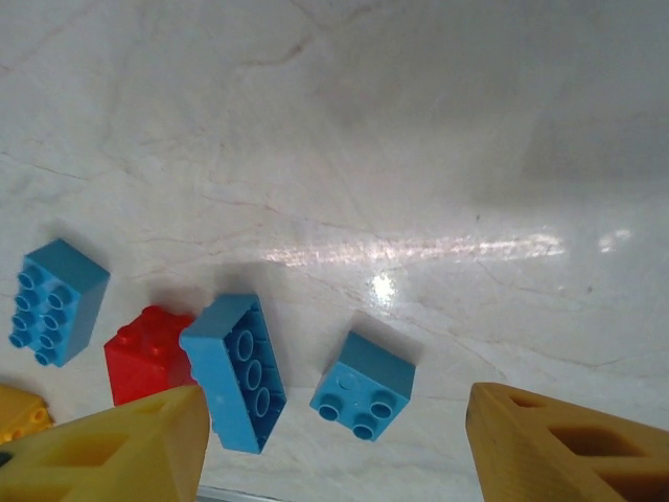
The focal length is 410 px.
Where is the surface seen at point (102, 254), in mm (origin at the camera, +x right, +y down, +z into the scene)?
(-110, 1, 197)

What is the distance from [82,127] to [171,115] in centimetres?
4.5

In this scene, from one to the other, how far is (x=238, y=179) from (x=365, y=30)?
0.227 ft

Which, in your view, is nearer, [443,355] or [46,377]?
[443,355]

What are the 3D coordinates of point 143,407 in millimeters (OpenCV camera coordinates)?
(-36, 30, 79)

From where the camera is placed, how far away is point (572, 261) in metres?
0.134

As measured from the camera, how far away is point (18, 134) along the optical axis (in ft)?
0.589

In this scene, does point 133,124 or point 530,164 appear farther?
point 133,124

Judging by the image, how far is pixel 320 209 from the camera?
15.3 cm

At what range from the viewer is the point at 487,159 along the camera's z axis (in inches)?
5.04

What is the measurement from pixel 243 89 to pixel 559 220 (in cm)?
11.3

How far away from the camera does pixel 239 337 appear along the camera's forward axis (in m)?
0.170

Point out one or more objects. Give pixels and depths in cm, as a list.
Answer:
- long blue brick [235,371]: 17.2 cm
- red brick [145,354]: 17.6 cm

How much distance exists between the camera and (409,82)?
12.5 cm

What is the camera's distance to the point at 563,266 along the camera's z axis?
5.34 inches

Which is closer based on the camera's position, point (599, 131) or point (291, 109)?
point (599, 131)

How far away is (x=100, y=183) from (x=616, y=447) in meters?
0.195

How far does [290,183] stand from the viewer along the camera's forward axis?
0.152 m
